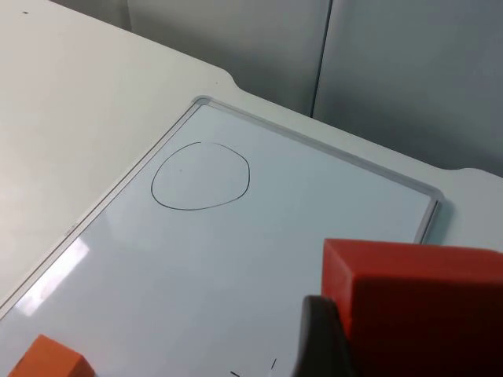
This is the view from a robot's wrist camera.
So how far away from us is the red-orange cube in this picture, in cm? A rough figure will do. 10cm
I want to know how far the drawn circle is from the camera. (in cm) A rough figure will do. 65cm
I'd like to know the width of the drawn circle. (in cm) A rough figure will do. 13cm
